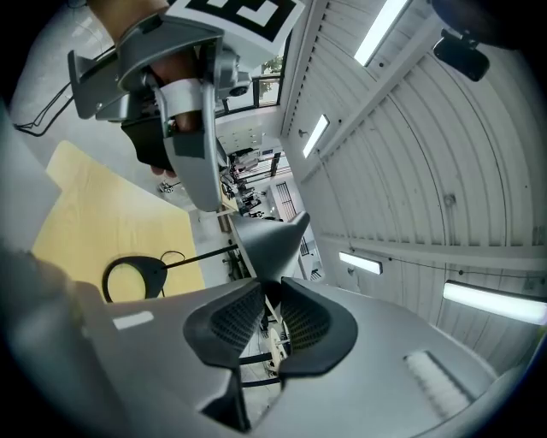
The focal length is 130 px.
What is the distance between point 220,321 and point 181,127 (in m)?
0.114

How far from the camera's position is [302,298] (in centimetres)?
7.9

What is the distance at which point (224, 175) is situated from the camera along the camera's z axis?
7.079 feet

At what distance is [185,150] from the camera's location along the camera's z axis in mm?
65

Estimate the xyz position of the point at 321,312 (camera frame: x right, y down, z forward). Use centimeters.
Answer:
(3.0, 5.9, 6.2)

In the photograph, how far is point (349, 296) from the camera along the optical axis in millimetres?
64

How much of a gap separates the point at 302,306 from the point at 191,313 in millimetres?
71

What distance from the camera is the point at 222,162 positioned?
194.8 centimetres

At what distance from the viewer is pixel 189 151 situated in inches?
2.63

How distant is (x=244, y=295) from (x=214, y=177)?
8.4cm

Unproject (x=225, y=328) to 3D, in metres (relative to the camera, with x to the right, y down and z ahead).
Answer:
(-0.029, 0.072, 0.062)

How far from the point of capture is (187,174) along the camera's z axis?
0.255 feet

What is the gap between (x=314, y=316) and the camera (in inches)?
2.69

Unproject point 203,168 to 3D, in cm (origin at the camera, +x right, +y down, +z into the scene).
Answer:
(-4.5, -2.9, 7.8)

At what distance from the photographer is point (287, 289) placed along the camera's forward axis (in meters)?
0.094
